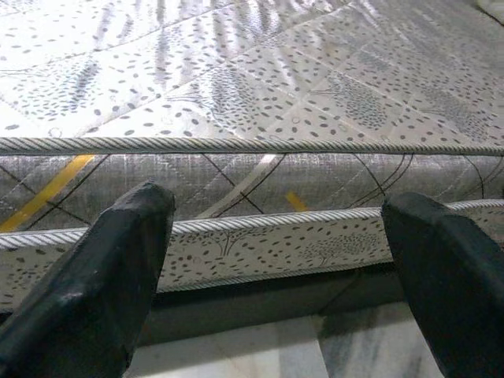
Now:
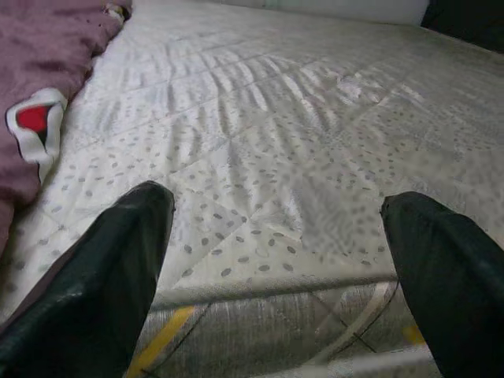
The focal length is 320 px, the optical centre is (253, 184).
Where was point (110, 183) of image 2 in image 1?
[27, 52]
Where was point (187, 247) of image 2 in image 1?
[96, 111]
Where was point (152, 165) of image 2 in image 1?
[75, 42]
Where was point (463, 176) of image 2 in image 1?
[381, 83]
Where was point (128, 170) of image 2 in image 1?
[49, 43]
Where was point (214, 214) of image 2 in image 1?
[130, 89]
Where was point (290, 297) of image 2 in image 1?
[184, 156]
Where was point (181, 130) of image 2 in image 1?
[113, 13]
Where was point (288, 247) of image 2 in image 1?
[193, 119]
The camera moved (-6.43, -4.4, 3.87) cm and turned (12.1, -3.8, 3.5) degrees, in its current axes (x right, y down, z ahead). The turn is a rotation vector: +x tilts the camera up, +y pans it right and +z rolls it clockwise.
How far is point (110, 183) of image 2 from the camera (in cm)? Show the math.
Same point in image 1: (27, 52)
Lens distortion: small
Without the rotation = (27, 52) rotated by (-12.1, 3.8, -3.5) degrees = (64, 141)
Shift in x = 64 − 110 = -46 px
Pixels from centre = 64 − 253 = -189 px
Depth = (focal length × move right − pixels from centre × move ahead) / shift = (320 × (-6.43) − (-189) × 3.87) / (-46) = (-2057.6 − (-731.43)) / (-46) = -1326.17 / (-46) = 28.8 cm
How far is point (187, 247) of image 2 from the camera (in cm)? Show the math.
Same point in image 1: (96, 111)
Lens distortion: small
Without the rotation = (96, 111) rotated by (-12.1, 3.8, -3.5) degrees = (123, 189)
Shift in x = 123 − 187 = -64 px
Pixels from centre = 123 − 253 = -130 px
Depth = (focal length × move right − pixels from centre × move ahead) / shift = (320 × (-6.43) − (-130) × 3.87) / (-64) = (-2057.6 − (-503.1)) / (-64) = -1554.5 / (-64) = 24.3 cm
